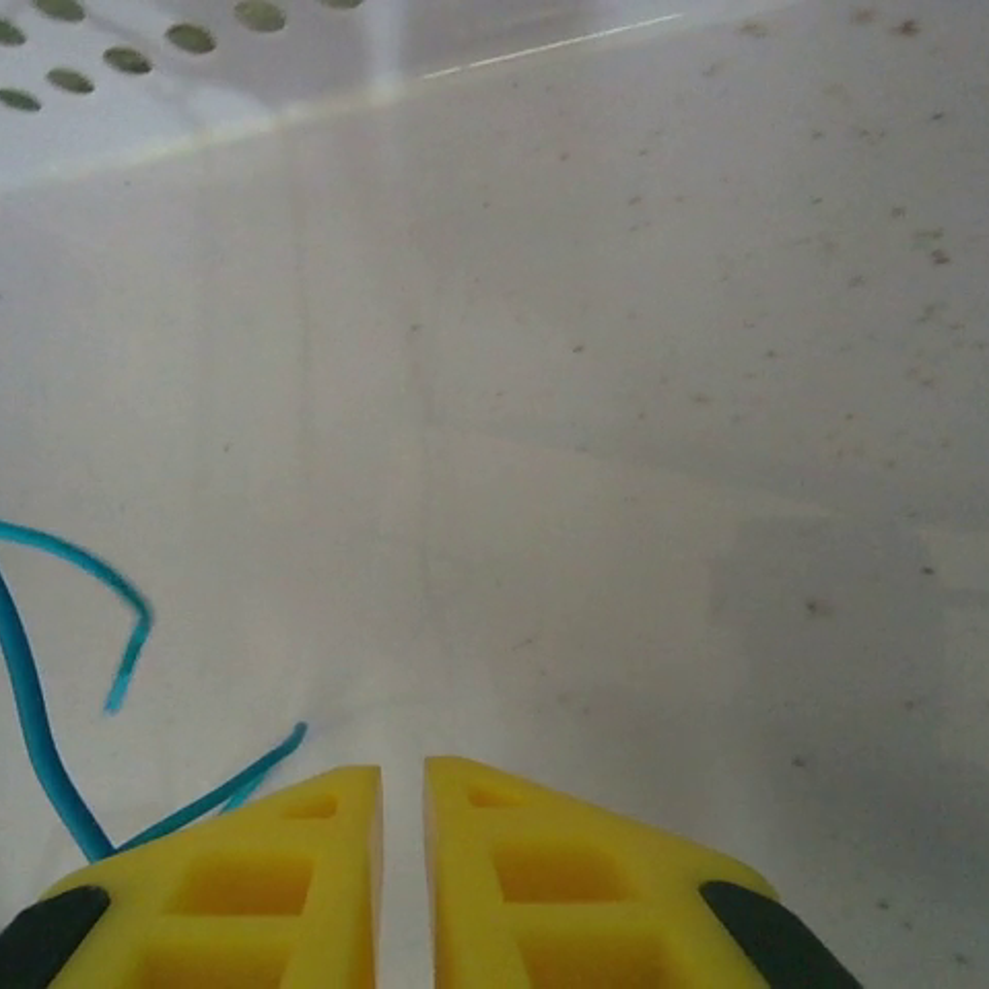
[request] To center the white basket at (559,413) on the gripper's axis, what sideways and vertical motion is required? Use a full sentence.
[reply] Centering the claw on the white basket means moving it 24 millimeters right and 32 millimeters up.
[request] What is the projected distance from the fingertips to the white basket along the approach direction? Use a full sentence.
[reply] Measured along the approach axis, the fingertips are short of the white basket by 45 millimeters.
